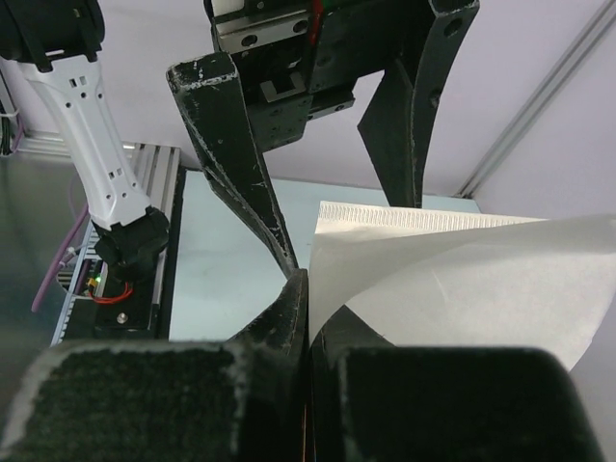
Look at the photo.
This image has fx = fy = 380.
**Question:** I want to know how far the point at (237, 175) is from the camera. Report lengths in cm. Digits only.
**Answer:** 15.7

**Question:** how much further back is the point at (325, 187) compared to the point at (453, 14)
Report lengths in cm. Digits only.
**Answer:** 71.4

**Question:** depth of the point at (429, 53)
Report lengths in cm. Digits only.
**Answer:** 15.2

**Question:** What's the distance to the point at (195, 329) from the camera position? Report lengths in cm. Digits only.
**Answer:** 57.3

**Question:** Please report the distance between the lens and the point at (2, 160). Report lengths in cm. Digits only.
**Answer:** 68.0

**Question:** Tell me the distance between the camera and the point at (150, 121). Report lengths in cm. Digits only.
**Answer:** 75.1

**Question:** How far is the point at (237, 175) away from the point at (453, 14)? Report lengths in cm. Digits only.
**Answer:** 10.3

